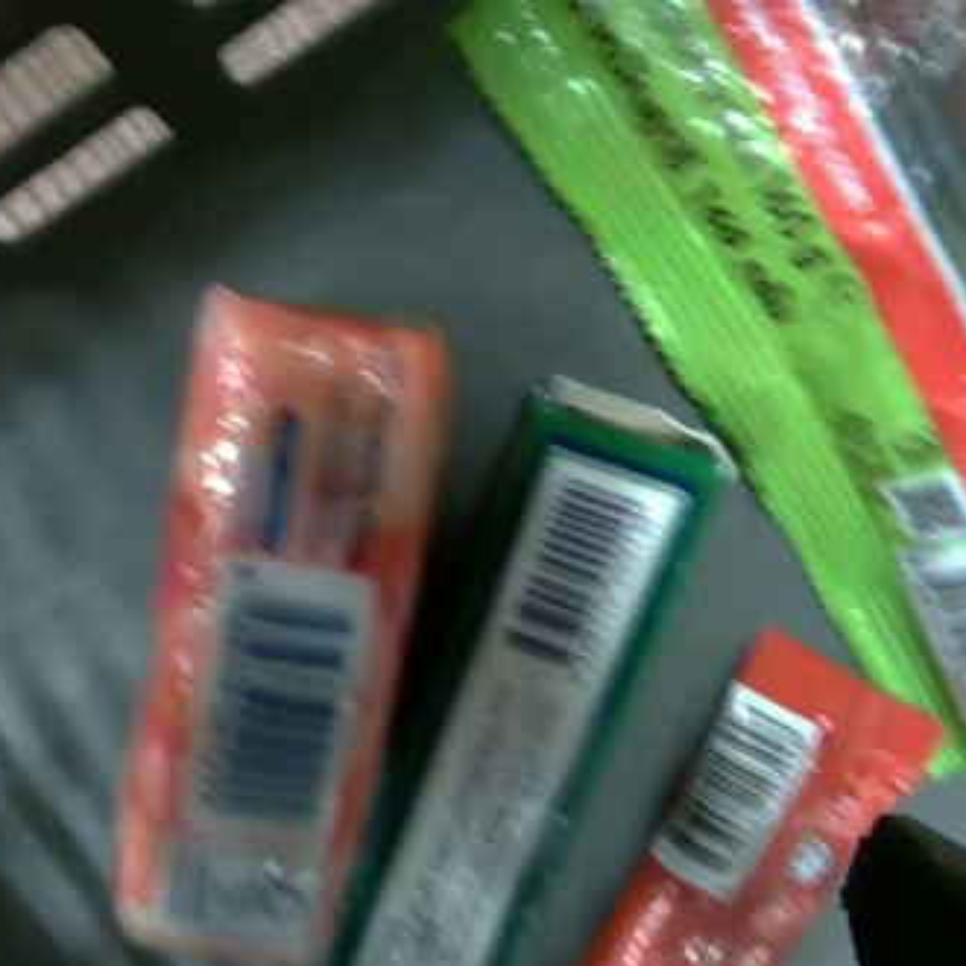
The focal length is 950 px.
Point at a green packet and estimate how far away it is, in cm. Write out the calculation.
Position in the image: (610, 472)
Endpoints: (435, 688), (604, 760)
Apparent size = sqrt((604 - 435)^2 + (760 - 688)^2) = 184 px
Physical size: about 2.5 cm
Depth = focal length * physical size / apparent size = 950 * 2.5 / 184 = 12.9 cm
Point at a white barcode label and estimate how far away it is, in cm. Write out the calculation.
Position in the image: (762, 747)
Endpoints: (692, 885), (781, 710)
Apparent size = sqrt((781 - 692)^2 + (885 - 710)^2) = 196 px
Physical size: about 3.2 cm
Depth = focal length * physical size / apparent size = 950 * 3.2 / 196 = 15.5 cm
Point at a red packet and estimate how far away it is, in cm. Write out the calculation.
Position in the image: (821, 747)
Endpoints: (657, 839), (807, 924)
Apparent size = sqrt((807 - 657)^2 + (924 - 839)^2) = 172 px
Physical size: about 2.7 cm
Depth = focal length * physical size / apparent size = 950 * 2.7 / 172 = 14.9 cm
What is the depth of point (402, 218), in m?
0.140
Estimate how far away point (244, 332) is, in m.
0.091
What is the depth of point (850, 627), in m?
0.151
